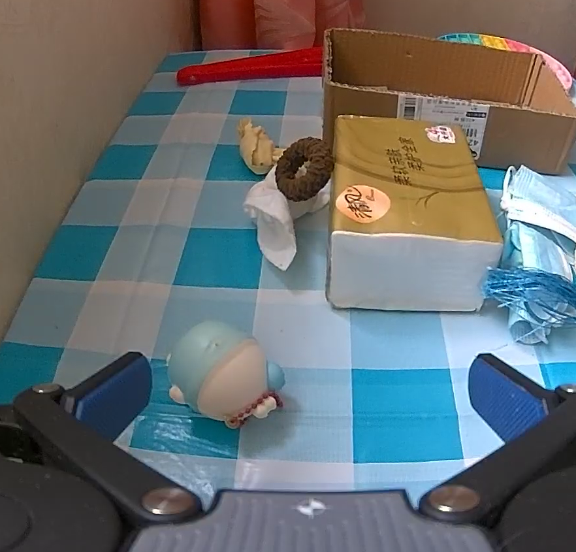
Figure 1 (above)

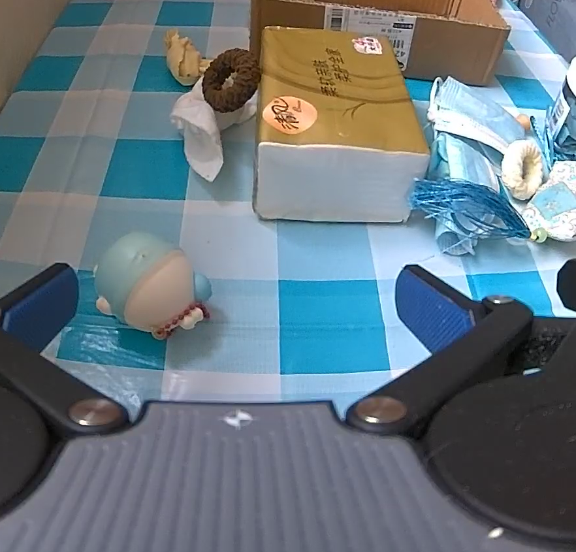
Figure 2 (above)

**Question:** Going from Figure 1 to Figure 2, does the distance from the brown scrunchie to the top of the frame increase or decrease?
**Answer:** decrease

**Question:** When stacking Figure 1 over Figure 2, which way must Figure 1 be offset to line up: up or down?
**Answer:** up

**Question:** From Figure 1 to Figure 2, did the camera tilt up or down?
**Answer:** down

